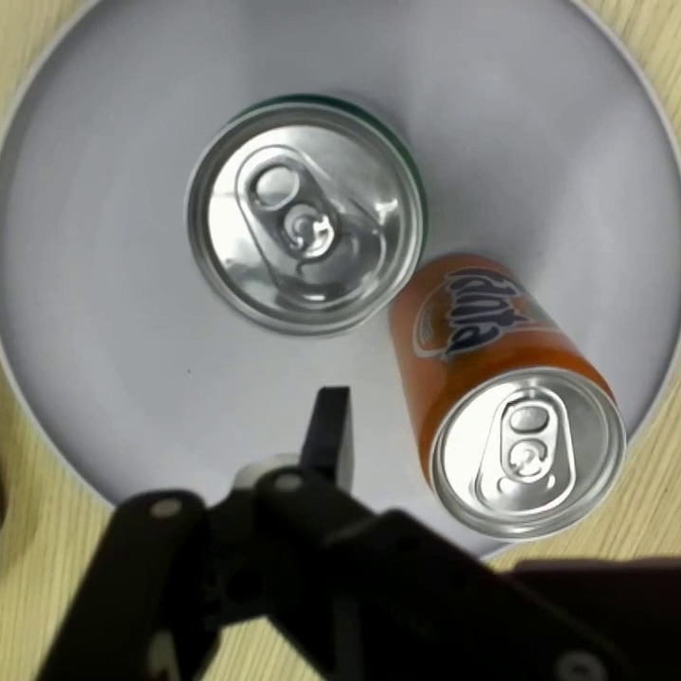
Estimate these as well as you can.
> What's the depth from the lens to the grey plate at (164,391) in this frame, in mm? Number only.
283
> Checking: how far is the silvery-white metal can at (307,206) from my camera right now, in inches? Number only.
6.2
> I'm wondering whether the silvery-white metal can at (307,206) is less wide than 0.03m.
Nope.
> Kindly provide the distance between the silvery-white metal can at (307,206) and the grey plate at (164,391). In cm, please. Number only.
15.8
